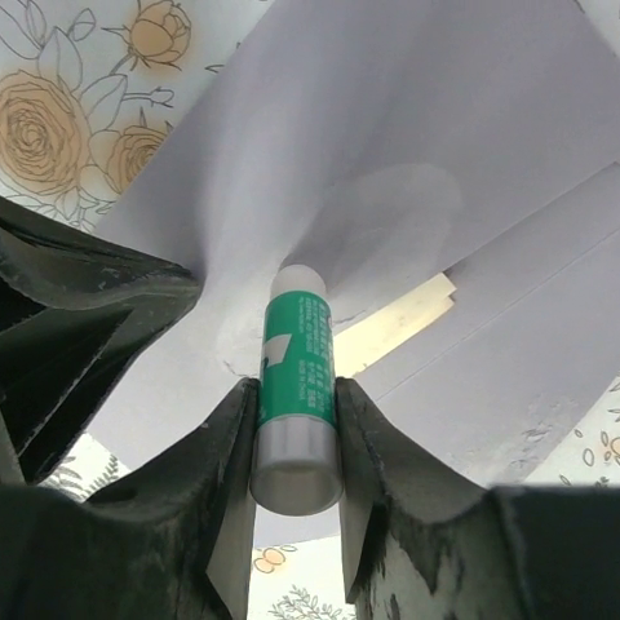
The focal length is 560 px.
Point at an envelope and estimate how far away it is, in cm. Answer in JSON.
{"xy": [412, 141], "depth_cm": 15.8}
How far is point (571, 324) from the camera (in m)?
0.17
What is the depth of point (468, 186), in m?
0.16
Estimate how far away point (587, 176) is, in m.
0.15
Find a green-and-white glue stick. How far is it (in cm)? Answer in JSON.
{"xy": [295, 477], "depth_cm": 11.4}
